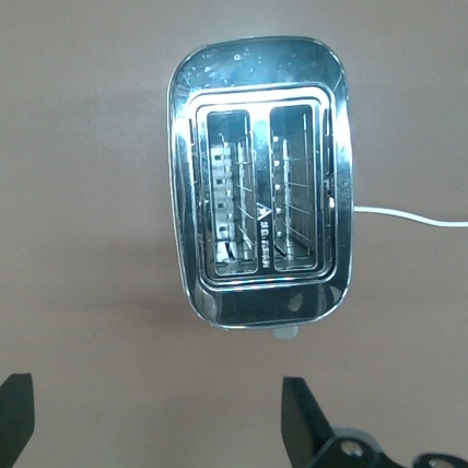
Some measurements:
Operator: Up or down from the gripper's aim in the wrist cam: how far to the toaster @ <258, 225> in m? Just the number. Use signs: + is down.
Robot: -0.042
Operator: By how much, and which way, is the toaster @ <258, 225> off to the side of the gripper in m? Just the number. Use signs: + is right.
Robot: +0.072
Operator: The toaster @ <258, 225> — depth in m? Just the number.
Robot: 0.365
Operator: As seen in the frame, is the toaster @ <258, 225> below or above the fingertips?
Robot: above
